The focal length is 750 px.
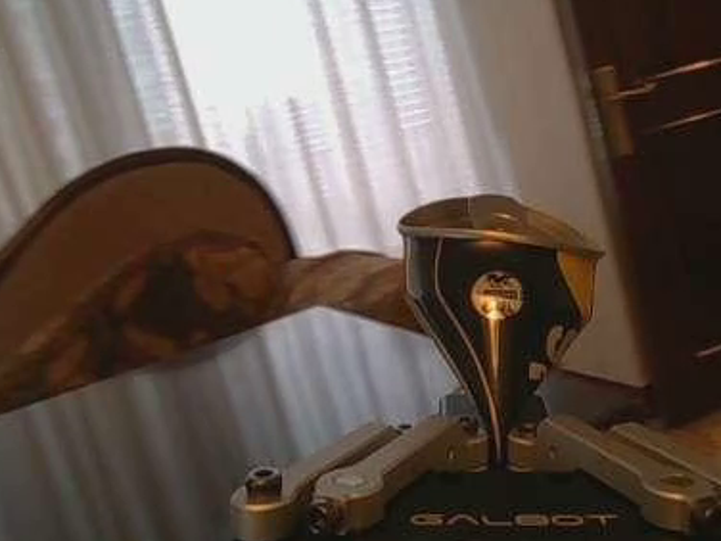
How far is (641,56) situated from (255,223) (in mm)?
1073

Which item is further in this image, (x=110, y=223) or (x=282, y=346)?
(x=110, y=223)

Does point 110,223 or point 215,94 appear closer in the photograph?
point 110,223

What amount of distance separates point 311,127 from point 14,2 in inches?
37.79

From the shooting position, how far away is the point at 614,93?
6.038 ft

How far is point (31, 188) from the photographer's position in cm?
233.4

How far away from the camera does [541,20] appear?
1.955 metres

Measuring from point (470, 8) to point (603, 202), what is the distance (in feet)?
2.503

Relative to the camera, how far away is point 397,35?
8.977 ft

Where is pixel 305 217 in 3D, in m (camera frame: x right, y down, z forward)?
(-0.180, -0.184, 2.627)

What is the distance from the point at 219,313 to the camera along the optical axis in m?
1.618

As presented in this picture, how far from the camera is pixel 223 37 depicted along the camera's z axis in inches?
99.41

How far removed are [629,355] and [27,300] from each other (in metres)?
1.538

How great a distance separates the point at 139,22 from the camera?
2.435 metres

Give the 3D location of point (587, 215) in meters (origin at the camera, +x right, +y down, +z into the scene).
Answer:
(0.641, -0.153, 2.047)

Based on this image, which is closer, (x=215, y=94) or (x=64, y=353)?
(x=64, y=353)

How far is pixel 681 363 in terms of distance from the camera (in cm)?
195.7
